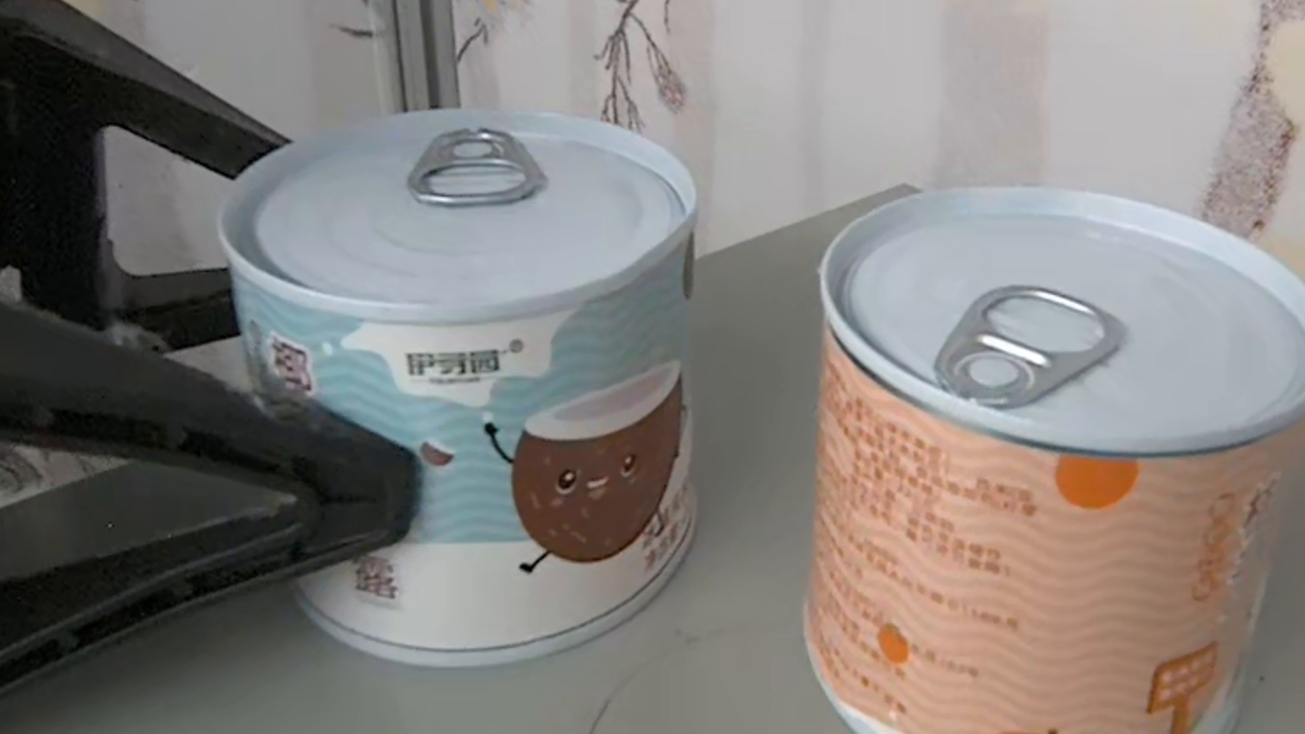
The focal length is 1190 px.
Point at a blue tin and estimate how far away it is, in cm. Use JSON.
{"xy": [490, 413], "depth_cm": 17.5}
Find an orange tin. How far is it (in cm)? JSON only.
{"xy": [1056, 506], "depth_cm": 15.3}
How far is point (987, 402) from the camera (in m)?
0.155
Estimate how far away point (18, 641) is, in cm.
16.4
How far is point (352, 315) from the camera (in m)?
0.167
